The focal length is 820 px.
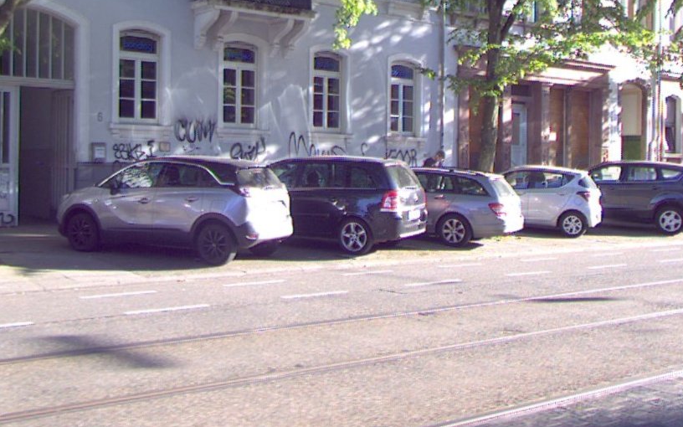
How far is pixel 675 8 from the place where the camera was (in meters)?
31.4

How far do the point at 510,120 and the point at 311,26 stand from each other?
860 centimetres

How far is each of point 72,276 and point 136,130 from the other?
25.5 ft

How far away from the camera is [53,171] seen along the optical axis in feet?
58.8

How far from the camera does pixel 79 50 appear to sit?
671 inches

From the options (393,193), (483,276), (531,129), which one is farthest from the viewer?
(531,129)

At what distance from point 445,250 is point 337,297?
5.65 m

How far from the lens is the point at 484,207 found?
1597 cm

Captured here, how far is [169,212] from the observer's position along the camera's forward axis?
12.8 metres

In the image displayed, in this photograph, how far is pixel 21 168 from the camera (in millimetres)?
20100

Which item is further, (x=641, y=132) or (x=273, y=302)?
(x=641, y=132)

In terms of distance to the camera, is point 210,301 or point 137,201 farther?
point 137,201

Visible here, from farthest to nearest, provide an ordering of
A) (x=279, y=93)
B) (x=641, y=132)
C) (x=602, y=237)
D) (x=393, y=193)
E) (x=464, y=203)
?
1. (x=641, y=132)
2. (x=279, y=93)
3. (x=602, y=237)
4. (x=464, y=203)
5. (x=393, y=193)

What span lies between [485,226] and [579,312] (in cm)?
727

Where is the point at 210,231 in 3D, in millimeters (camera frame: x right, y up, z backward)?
(-2039, -268, -12662)

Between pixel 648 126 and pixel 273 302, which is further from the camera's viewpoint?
pixel 648 126

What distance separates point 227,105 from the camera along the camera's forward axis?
22143 mm

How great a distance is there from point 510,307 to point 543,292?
4.08 ft

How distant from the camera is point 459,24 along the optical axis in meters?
24.3

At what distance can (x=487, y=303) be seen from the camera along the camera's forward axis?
9.14m

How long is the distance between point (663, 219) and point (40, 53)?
15.5 meters

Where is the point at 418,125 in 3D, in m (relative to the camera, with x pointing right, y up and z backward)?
(2.14, 2.41, -23.39)

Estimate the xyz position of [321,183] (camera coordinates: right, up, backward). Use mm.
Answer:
(-368, 510, -14606)
